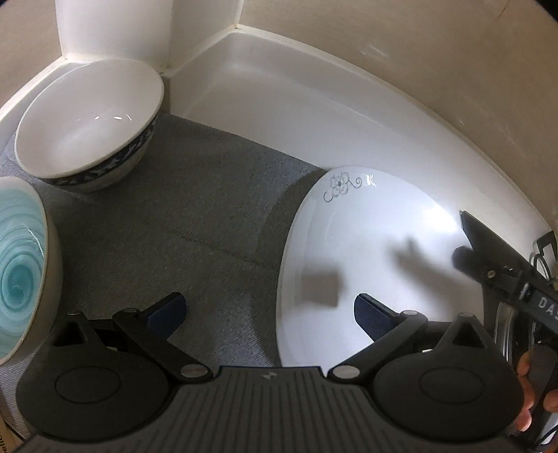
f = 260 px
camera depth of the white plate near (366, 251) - 0.201 metres
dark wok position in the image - no dark wok in this image
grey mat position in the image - (191, 227)
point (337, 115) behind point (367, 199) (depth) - 0.067 metres
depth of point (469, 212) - 0.278 metres
